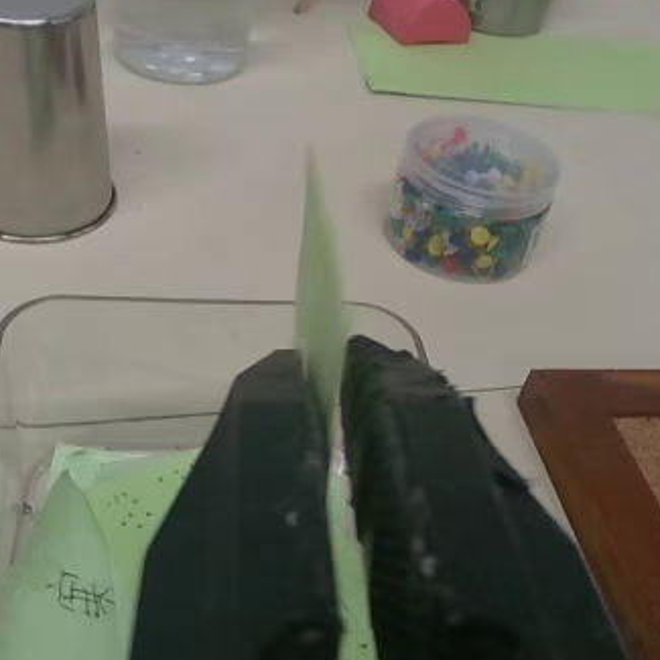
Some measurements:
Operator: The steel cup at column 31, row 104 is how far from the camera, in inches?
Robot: about 10.9 inches
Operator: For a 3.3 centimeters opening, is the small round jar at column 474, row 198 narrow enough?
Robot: no
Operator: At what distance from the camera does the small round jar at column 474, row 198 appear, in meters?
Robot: about 0.298 meters
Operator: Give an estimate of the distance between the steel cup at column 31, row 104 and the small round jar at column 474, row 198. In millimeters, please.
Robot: about 164 millimeters
